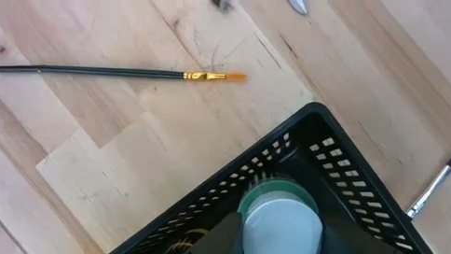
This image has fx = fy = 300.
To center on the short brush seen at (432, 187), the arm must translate right.
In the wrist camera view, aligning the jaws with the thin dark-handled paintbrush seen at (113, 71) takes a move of 104 millimeters to the left and 49 millimeters up.
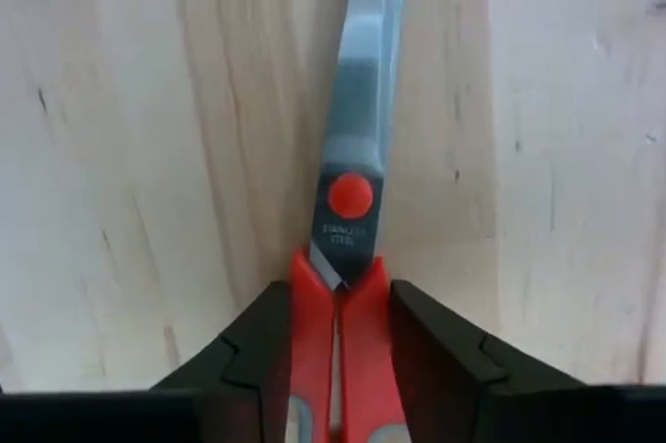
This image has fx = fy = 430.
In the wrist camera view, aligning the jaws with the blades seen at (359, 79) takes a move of 0 millimeters to the right and 54 millimeters up.
